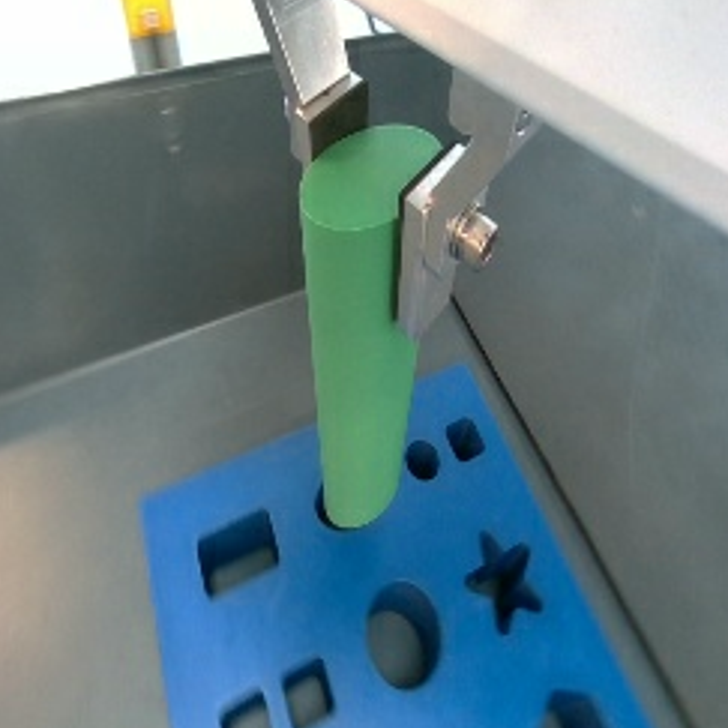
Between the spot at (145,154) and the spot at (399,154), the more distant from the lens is the spot at (145,154).
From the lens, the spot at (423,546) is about 279 mm away.
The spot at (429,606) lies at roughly 269 mm from the camera.
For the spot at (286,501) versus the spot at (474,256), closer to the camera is the spot at (474,256).
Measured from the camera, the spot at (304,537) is 273 mm away.
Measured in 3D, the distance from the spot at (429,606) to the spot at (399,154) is 204 mm.
